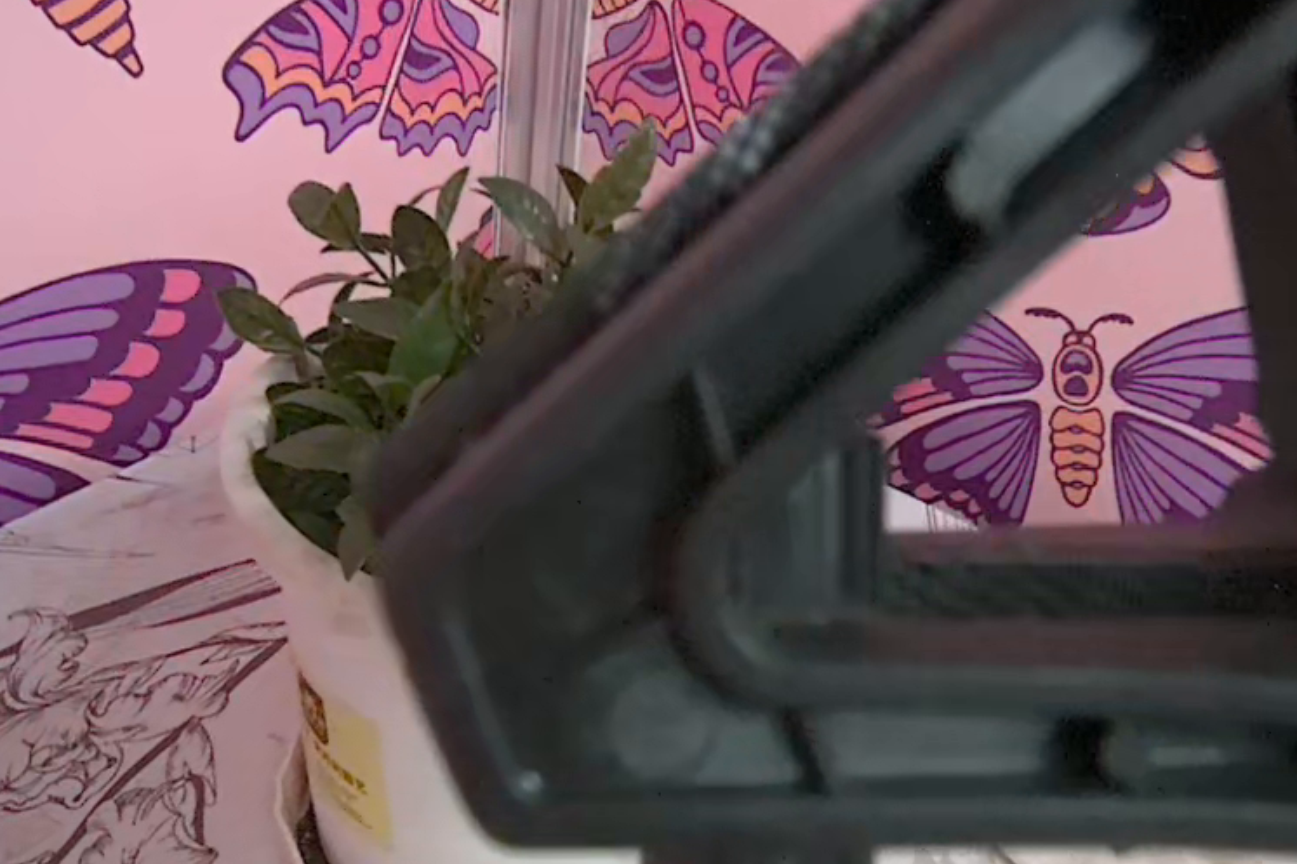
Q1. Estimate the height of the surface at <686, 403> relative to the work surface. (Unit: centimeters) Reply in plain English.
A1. The surface at <686, 403> is 29.6 cm above the work surface.

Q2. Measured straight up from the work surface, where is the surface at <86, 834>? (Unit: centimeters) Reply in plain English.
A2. Relative to the work surface, the height of the surface at <86, 834> is 0.0 cm.

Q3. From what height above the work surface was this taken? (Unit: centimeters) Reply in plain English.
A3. The lens's height over the work surface is 32.1 cm.

